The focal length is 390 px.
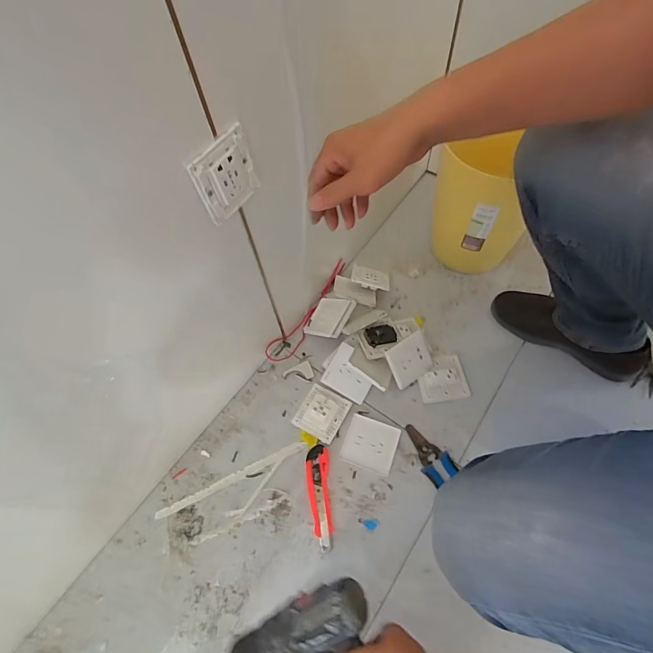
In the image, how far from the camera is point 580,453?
388 millimetres

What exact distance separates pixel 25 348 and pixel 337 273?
581mm

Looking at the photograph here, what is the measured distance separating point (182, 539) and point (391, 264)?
656 mm

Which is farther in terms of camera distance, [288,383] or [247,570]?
[288,383]

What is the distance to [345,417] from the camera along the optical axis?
0.715m

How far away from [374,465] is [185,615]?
14.08 inches

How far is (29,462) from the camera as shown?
1.366 feet

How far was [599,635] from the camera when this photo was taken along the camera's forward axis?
317 millimetres

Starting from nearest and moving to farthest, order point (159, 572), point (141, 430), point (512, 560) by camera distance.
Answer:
point (512, 560) → point (141, 430) → point (159, 572)

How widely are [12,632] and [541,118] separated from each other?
933mm

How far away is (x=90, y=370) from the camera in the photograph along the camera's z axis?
1.398 feet

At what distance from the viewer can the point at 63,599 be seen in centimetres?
61.3

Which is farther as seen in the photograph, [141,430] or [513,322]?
[513,322]

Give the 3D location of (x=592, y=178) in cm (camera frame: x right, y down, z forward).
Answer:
(26.2, -14.6, 38.1)

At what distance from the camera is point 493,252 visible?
0.811m

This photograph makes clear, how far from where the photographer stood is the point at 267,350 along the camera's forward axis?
762 millimetres

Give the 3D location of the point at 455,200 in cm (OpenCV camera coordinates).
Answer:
(24.2, -23.7, 73.2)

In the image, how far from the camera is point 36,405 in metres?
0.387

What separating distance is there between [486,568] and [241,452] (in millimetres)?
467

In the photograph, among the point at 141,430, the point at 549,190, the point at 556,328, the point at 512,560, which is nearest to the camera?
the point at 512,560

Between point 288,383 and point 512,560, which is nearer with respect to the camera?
point 512,560

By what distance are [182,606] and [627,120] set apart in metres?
0.815

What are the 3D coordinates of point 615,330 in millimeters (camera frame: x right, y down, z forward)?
(443, 6, 598)
